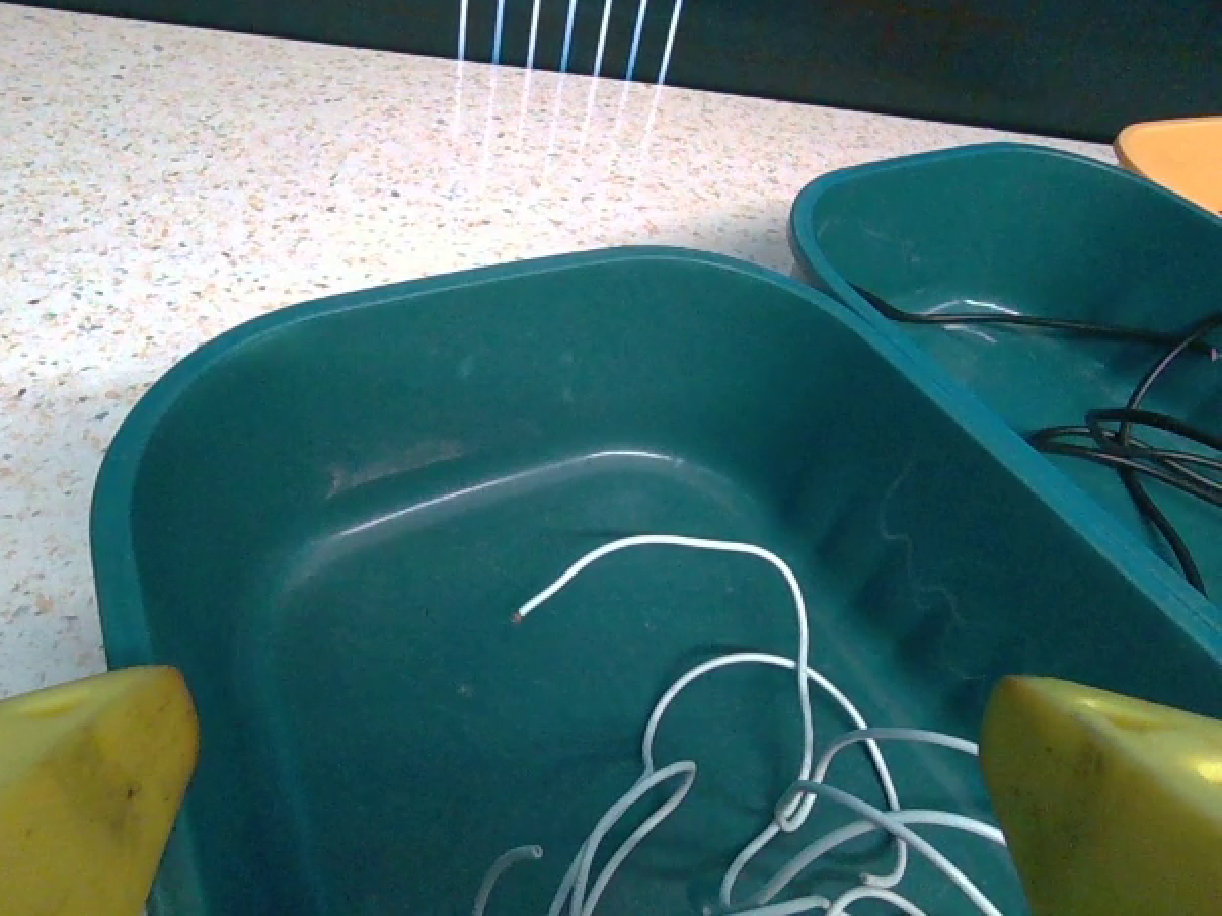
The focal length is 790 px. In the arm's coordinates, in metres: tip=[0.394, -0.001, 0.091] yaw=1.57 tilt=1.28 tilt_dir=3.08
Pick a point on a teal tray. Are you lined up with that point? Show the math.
Teal tray: at (337, 499)
Where the gripper would land if lowered straight down: (513, 903)
Offset right in the image ≈ -0.048 m
Offset up in the image ≈ 0.076 m
Image right, in the arm's axes = (cos(yaw), sin(yaw)) = (cos(1.57), sin(1.57)) = (0.001, 1.000)
Image up, in the arm's axes = (-sin(yaw), cos(yaw)) = (-1.000, 0.001)
Move = offset right × image right + offset up × image up = -0.048 × (0.001, 1.000) + 0.076 × (-1.000, 0.001) = (-0.076, -0.048) m
Target = tip + move = (0.394, -0.001) + (-0.076, -0.048) = (0.318, -0.049) m
Distance to move = √((-0.076)² + (-0.048)²) = 0.090 m
Lined up (within 0.02 m)? 0.090 ≥ 0.02, so no
